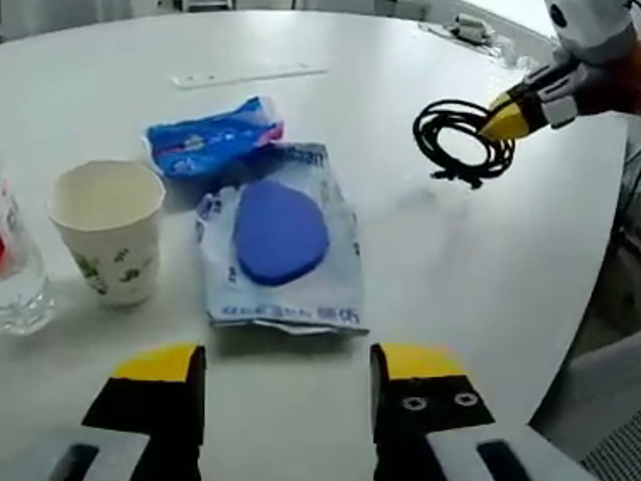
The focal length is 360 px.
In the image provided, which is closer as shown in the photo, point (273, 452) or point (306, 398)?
point (273, 452)

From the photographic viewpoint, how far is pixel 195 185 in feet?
1.049

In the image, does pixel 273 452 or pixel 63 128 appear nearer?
pixel 273 452

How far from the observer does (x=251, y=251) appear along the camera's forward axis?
0.869 feet

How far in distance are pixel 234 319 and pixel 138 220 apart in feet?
0.262

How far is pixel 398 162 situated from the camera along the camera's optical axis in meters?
0.426

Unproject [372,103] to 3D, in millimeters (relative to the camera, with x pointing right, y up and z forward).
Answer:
(88, 220, 552)

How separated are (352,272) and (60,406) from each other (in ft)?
0.735

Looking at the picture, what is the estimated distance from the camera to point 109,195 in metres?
0.203

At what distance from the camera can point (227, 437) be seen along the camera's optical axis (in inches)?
6.98

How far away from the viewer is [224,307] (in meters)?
0.221

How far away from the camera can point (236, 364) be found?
0.694ft

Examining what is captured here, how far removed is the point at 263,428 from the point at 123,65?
61.6cm

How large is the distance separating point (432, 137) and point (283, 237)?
17.2 cm

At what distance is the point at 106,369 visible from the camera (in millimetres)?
184

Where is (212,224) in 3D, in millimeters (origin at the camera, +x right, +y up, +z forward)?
(-86, 12, 278)

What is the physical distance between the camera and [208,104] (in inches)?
17.68

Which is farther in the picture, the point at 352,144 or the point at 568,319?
the point at 352,144

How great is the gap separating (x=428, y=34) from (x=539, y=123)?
1283 mm

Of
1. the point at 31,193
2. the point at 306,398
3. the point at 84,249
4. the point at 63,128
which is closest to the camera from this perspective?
the point at 84,249

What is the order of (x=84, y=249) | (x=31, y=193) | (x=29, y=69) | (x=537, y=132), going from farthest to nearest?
(x=537, y=132) > (x=29, y=69) > (x=31, y=193) > (x=84, y=249)

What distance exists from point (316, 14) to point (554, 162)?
99.8 centimetres

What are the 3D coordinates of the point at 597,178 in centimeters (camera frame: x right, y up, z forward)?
(55.7, 9.7, 55.4)
